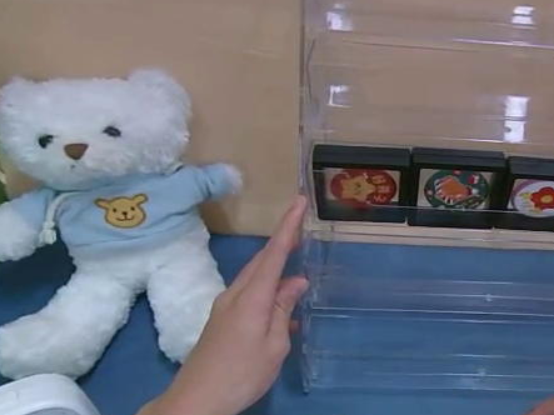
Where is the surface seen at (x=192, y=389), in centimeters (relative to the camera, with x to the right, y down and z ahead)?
(-5.2, 12.7, 39.3)

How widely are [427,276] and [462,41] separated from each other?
0.857ft

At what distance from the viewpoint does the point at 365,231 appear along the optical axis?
0.628 meters

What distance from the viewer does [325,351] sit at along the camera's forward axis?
1.791 feet

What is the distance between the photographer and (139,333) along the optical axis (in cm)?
57.7

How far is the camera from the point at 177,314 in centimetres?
53.3

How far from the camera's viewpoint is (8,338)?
1.732 feet

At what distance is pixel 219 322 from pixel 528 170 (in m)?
0.247

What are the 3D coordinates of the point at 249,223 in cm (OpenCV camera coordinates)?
(-2.7, 1.9, 65.8)

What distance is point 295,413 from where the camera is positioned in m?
0.504

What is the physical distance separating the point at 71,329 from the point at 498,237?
41.9 cm

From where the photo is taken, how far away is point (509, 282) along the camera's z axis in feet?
1.919

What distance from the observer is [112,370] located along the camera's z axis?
558 mm

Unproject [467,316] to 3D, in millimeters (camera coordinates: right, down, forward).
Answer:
(183, 119, 558)

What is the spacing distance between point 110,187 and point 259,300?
21.8cm

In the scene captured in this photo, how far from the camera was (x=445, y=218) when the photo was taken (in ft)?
1.506
